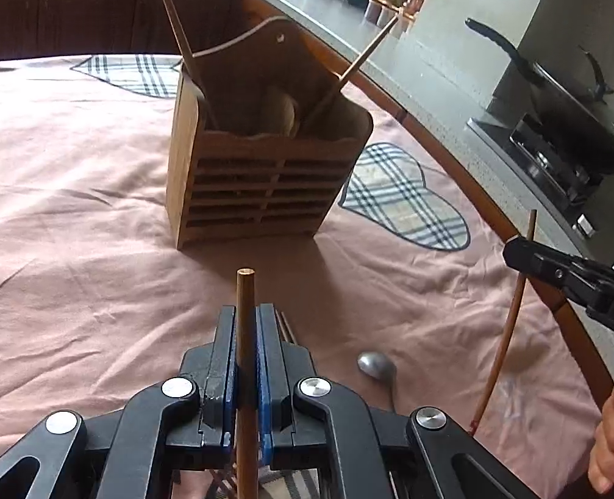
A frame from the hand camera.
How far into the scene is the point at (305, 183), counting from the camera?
31.1 centimeters

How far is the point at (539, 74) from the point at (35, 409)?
88.9 centimeters

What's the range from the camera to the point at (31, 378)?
18.4 centimeters

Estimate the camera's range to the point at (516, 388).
33.8 centimeters

